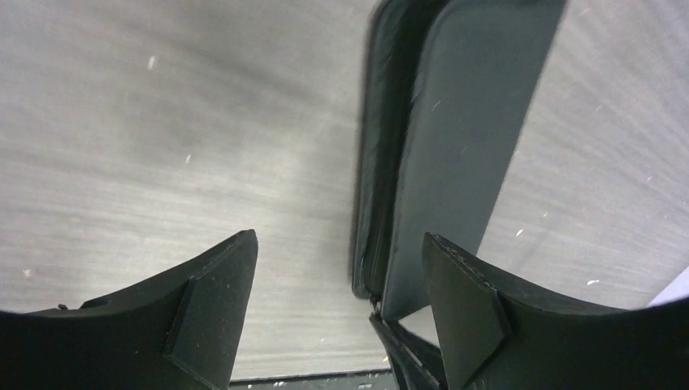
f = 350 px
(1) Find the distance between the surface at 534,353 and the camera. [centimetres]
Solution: 6.3 centimetres.
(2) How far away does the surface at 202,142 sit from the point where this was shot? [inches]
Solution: 6.6 inches.
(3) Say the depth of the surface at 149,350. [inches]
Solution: 2.7 inches.
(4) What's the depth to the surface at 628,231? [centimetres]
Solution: 41.8 centimetres.
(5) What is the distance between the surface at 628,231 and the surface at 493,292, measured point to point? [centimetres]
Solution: 45.7 centimetres.
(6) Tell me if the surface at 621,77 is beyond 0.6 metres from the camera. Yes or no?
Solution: No.
